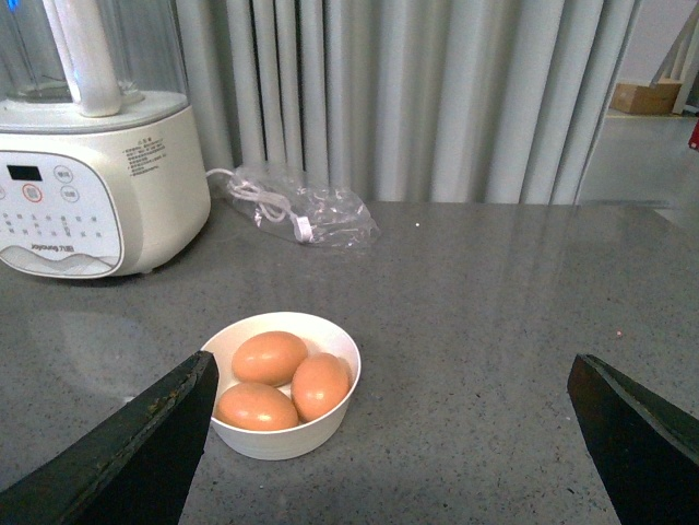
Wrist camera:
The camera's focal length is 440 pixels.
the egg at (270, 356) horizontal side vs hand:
Left
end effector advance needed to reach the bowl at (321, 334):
20.1 cm
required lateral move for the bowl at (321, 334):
Left
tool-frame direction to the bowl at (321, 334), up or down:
Down
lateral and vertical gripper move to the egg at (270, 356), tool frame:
Left by 6.8 cm, then down by 15.0 cm
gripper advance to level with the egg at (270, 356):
17.2 cm
